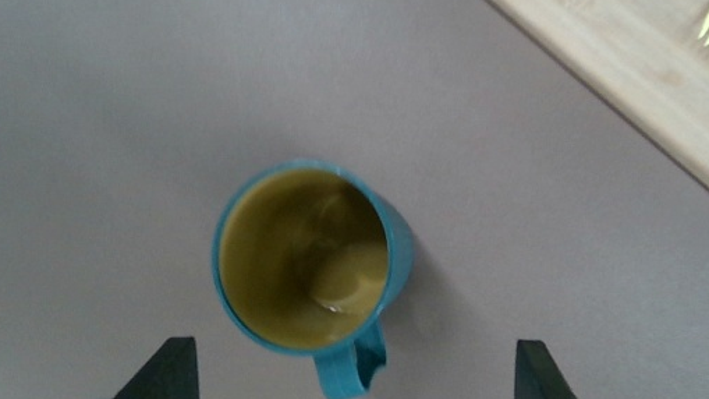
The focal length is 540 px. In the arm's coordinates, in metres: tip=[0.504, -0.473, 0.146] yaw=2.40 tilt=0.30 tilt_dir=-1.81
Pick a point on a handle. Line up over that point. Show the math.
Handle: at (347, 370)
Going straight down, the gripper lands at: (414, 317)
Offset right in the picture ≈ -0.020 m
Offset up in the picture ≈ -0.014 m
Picture right, in the arm's axes = (cos(yaw), sin(yaw)) = (cos(2.40), sin(2.40)) = (-0.737, 0.675)
Picture up, in the arm's axes = (-sin(yaw), cos(yaw)) = (-0.675, -0.737)
Move = offset right · picture right + offset up · picture up = -0.020 · (-0.737, 0.675) + (-0.014) · (-0.675, -0.737) = (0.024, -0.003) m
Target = tip + move = (0.504, -0.473) + (0.024, -0.003) = (0.528, -0.476) m
Length of the move = √(0.024² + (-0.003)²) = 0.024 m
Lined up before the move (within 0.02 m)? 0.024 ≥ 0.02, so no
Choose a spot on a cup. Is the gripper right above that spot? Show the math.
Cup: at (312, 254)
Going straight down, the gripper lands at: (414, 317)
Offset right in the picture ≈ -0.061 m
Offset up in the picture ≈ 0.038 m
Picture right, in the arm's axes = (cos(yaw), sin(yaw)) = (cos(2.40), sin(2.40)) = (-0.737, 0.675)
Picture up, in the arm's axes = (-sin(yaw), cos(yaw)) = (-0.675, -0.737)
Move = offset right · picture right + offset up · picture up = -0.061 · (-0.737, 0.675) + 0.038 · (-0.675, -0.737) = (0.019, -0.069) m
Target = tip + move = (0.504, -0.473) + (0.019, -0.069) = (0.523, -0.542) m
Length of the move = √(0.019² + (-0.069)²) = 0.072 m
Lined up (within 0.02 m)? 0.072 ≥ 0.02, so no
